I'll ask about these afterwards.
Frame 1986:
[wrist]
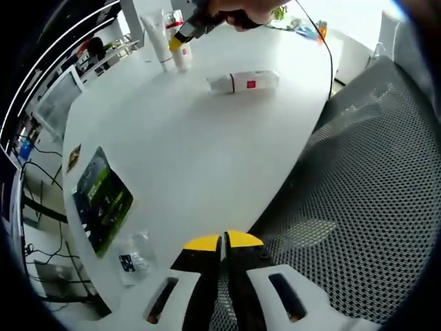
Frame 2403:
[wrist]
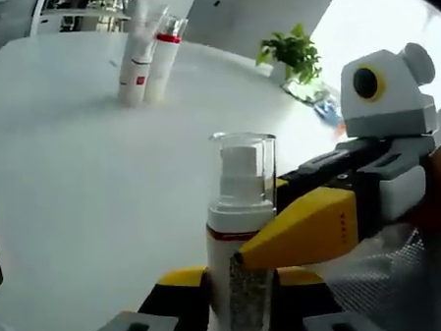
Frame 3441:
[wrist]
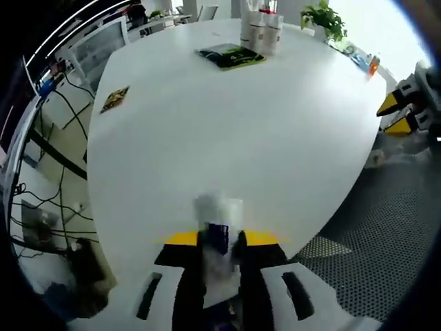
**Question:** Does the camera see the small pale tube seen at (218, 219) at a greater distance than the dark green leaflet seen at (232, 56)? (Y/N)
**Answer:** N

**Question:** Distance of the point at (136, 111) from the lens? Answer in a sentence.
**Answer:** The point at (136, 111) has a depth from the camera of 193 mm.

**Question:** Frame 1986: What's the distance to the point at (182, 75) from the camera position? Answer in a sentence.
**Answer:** Relative to the camera, the point at (182, 75) sits at a depth of 279 mm.

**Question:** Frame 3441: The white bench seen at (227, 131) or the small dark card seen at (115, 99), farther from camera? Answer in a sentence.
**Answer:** Between the small dark card seen at (115, 99) and the white bench seen at (227, 131), the one that lies farther from the camera is the small dark card.

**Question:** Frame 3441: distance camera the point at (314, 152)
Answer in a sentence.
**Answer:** The point at (314, 152) is at a depth of 153 mm.

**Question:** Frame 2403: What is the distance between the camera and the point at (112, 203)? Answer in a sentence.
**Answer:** Looking through the camera, the point at (112, 203) is about 184 mm away.

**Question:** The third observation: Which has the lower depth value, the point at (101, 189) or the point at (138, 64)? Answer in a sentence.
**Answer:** Between the point at (101, 189) and the point at (138, 64), the one closer to the camera is the point at (101, 189).

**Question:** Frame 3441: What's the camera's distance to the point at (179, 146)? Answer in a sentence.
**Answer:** The depth of the point at (179, 146) is 160 mm.

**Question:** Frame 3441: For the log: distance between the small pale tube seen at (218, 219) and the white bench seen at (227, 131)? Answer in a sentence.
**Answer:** distance from the small pale tube seen at (218, 219) to the white bench seen at (227, 131) is roughly 99 mm

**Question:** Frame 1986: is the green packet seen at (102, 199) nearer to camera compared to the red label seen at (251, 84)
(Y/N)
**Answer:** Y

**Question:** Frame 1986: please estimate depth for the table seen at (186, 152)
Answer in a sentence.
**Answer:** From the lens, the table seen at (186, 152) is about 175 mm away.

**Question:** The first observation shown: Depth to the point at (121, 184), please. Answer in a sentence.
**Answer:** The distance between the lens and the point at (121, 184) is 159 mm.

